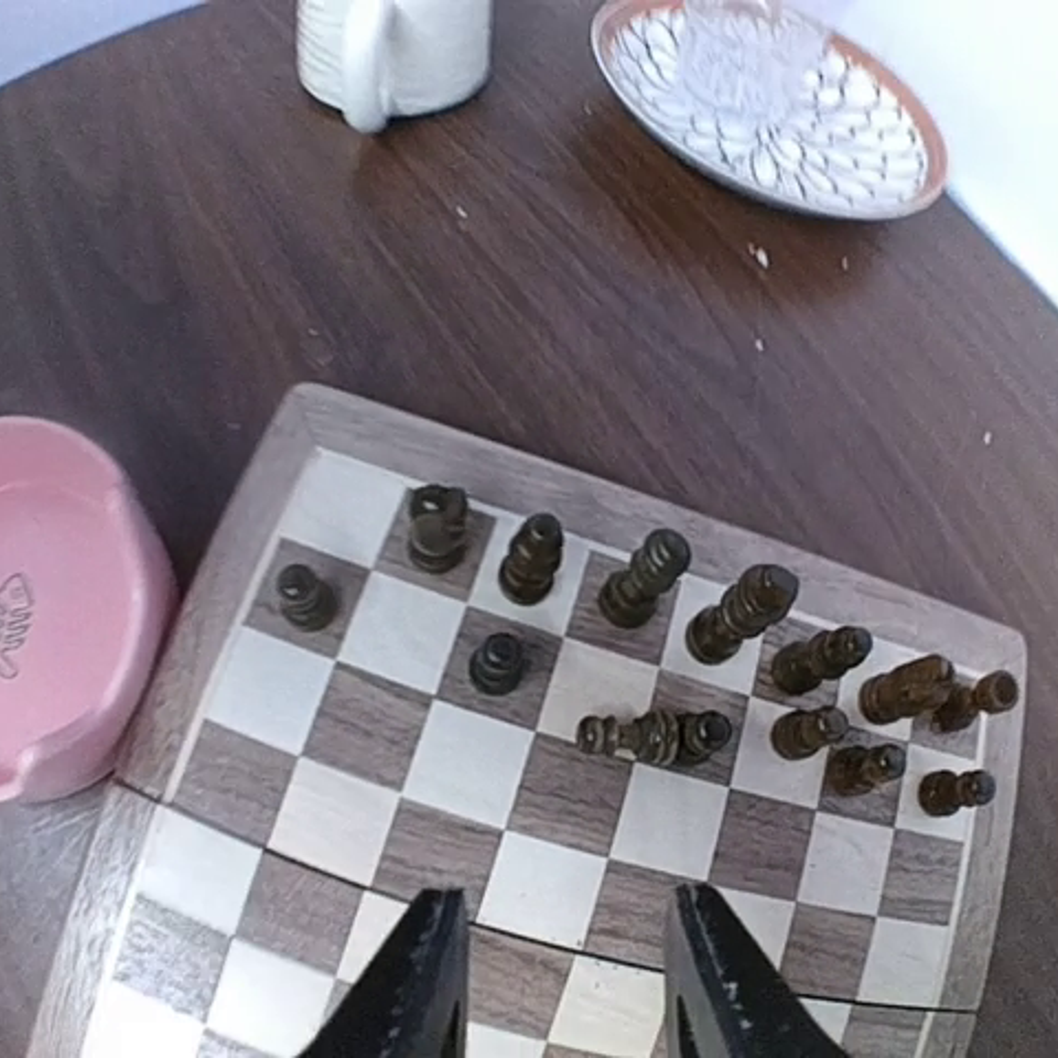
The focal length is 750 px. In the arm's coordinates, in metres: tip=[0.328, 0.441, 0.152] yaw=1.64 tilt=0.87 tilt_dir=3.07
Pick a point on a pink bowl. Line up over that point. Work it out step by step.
Pink bowl: pixel (7, 589)
Spot straight below the gripper: (501, 890)
Offset right in the picture ≈ -0.174 m
Offset up in the picture ≈ 0.081 m
Picture right, in the arm's axes = (cos(yaw), sin(yaw)) = (cos(1.64), sin(1.64)) = (-0.069, 0.998)
Picture up, in the arm's axes = (-sin(yaw), cos(yaw)) = (-0.998, -0.069)
Move = offset right × picture right + offset up × picture up = -0.174 × (-0.069, 0.998) + 0.081 × (-0.998, -0.069) = (-0.069, -0.179) m
New position = tip + move = (0.328, 0.441) + (-0.069, -0.179) = (0.259, 0.262) m
Length of the move = √((-0.069)² + (-0.179)²) = 0.192 m
Already lined up (within 0.02 m)? 0.192 ≥ 0.02, so no
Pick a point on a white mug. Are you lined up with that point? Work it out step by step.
White mug: pixel (380, 60)
Spot straight below the gripper: (501, 890)
Offset right in the picture ≈ -0.064 m
Offset up in the picture ≈ 0.304 m
Picture right, in the arm's axes = (cos(yaw), sin(yaw)) = (cos(1.64), sin(1.64)) = (-0.069, 0.998)
Picture up, in the arm's axes = (-sin(yaw), cos(yaw)) = (-0.998, -0.069)
Move = offset right × picture right + offset up × picture up = -0.064 × (-0.069, 0.998) + 0.304 × (-0.998, -0.069) = (-0.299, -0.085) m
New position = tip + move = (0.328, 0.441) + (-0.299, -0.085) = (0.029, 0.356) m
Length of the move = √((-0.299)² + (-0.085)²) = 0.311 m
Lined up (within 0.02 m)? 0.311 ≥ 0.02, so no
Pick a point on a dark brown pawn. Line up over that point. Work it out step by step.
Dark brown pawn: pixel (801, 666)
Spot straight below the gripper: (501, 890)
Offset right in the picture ≈ 0.089 m
Offset up in the picture ≈ 0.062 m
Picture right, in the arm's axes = (cos(yaw), sin(yaw)) = (cos(1.64), sin(1.64)) = (-0.069, 0.998)
Picture up, in the arm's axes = (-sin(yaw), cos(yaw)) = (-0.998, -0.069)
Move = offset right × picture right + offset up × picture up = 0.089 × (-0.069, 0.998) + 0.062 × (-0.998, -0.069) = (-0.068, 0.085) m
New position = tip + move = (0.328, 0.441) + (-0.068, 0.085) = (0.260, 0.526) m
Length of the move = √((-0.068)² + 0.085²) = 0.109 m
Already lined up (within 0.02 m)? 0.109 ≥ 0.02, so no
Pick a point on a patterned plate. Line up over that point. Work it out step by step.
Patterned plate: pixel (856, 153)
Spot straight below the gripper: (501, 890)
Offset right in the picture ≈ 0.192 m
Offset up in the picture ≈ 0.356 m
Picture right, in the arm's axes = (cos(yaw), sin(yaw)) = (cos(1.64), sin(1.64)) = (-0.069, 0.998)
Picture up, in the arm's axes = (-sin(yaw), cos(yaw)) = (-0.998, -0.069)
Move = offset right × picture right + offset up × picture up = 0.192 × (-0.069, 0.998) + 0.356 × (-0.998, -0.069) = (-0.369, 0.167) m
New position = tip + move = (0.328, 0.441) + (-0.369, 0.167) = (-0.041, 0.608) m
Length of the move = √((-0.369)² + 0.167²) = 0.405 m
Already lined up (within 0.02 m)? 0.405 ≥ 0.02, so no
